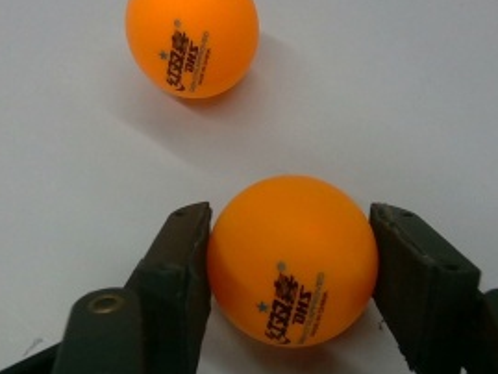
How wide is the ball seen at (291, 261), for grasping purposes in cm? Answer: 3.3 centimeters, roughly.
